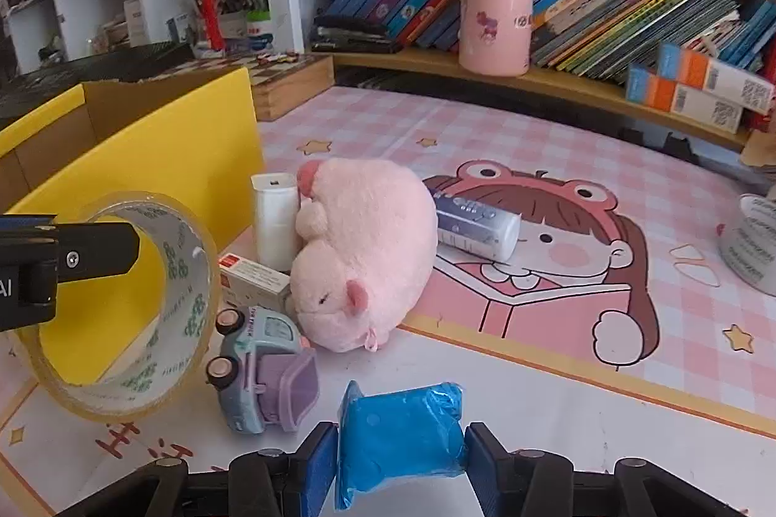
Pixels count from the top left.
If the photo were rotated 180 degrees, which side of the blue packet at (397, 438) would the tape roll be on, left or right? Left.
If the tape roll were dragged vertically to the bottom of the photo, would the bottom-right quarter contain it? Yes.
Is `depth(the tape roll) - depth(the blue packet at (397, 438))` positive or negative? Positive.
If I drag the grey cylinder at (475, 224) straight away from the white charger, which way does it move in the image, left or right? Right.
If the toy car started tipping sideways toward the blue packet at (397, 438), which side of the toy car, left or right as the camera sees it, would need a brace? Right.
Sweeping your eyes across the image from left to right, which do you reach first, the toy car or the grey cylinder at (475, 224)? The toy car.
